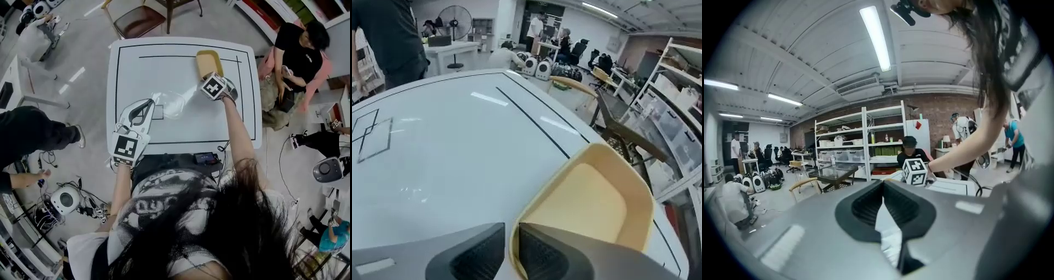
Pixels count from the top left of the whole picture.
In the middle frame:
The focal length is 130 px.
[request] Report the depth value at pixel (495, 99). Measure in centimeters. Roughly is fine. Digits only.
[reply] 30
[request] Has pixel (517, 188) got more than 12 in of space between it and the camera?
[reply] nope
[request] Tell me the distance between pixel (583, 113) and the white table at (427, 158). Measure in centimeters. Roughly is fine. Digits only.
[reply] 247
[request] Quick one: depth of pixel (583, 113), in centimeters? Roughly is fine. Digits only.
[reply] 227
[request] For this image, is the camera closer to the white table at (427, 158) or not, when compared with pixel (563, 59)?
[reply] yep
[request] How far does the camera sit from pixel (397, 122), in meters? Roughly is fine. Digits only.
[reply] 0.18
